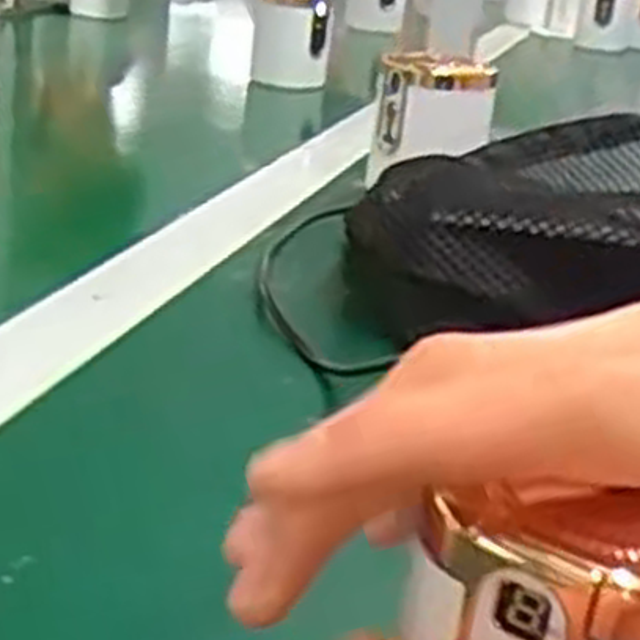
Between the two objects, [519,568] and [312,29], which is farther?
[312,29]

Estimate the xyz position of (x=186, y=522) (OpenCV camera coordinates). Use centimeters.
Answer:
(-3.6, 5.5, 33.6)

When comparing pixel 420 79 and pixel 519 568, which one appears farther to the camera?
pixel 420 79

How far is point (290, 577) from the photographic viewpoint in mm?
211

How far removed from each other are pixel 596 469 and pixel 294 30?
806 mm

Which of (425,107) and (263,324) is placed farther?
(425,107)

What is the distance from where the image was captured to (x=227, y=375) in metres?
0.43

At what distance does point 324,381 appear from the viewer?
42.6 centimetres

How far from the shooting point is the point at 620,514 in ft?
0.69

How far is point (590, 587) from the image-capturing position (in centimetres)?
18.9

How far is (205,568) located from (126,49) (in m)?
0.97

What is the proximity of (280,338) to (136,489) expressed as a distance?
0.13 metres

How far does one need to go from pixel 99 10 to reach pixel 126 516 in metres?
0.95

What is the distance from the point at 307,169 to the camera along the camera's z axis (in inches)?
28.66

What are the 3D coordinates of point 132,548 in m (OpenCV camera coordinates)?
(-0.049, 0.059, 0.322)

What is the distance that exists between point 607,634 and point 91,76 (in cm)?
108.4

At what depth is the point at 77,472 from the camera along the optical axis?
350mm

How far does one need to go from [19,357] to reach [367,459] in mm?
256

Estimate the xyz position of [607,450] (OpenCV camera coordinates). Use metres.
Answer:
(0.044, 0.020, 0.197)

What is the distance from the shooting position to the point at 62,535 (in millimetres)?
321

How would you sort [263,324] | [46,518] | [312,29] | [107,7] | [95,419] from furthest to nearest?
[107,7]
[312,29]
[263,324]
[95,419]
[46,518]

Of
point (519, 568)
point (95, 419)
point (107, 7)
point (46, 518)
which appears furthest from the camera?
point (107, 7)

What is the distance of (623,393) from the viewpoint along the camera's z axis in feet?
0.65
